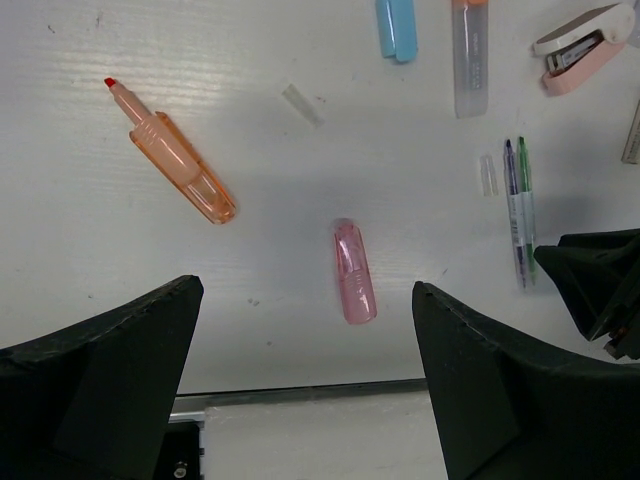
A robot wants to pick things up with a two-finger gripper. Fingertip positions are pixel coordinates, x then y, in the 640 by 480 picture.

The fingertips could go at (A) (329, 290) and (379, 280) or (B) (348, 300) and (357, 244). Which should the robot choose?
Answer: A

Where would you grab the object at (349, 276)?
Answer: [[324, 280], [381, 266]]

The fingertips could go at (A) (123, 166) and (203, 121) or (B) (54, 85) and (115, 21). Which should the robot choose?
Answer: A

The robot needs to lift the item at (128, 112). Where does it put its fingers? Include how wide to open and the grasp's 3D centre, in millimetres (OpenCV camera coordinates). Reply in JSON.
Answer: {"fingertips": [[145, 176], [201, 130]], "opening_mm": 49, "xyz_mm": [-98, -60, 262]}

